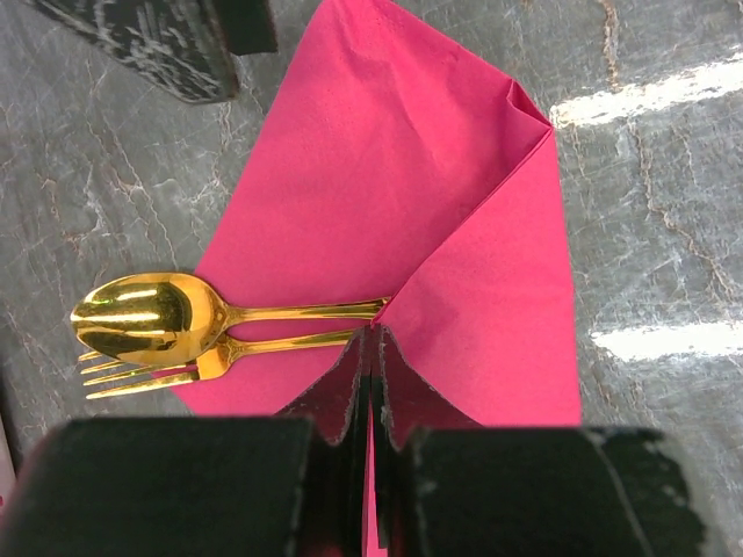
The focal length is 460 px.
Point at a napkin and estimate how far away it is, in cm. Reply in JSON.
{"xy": [401, 176], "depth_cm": 17.0}
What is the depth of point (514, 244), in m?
0.152
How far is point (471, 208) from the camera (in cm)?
16.3
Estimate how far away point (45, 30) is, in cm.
21.9
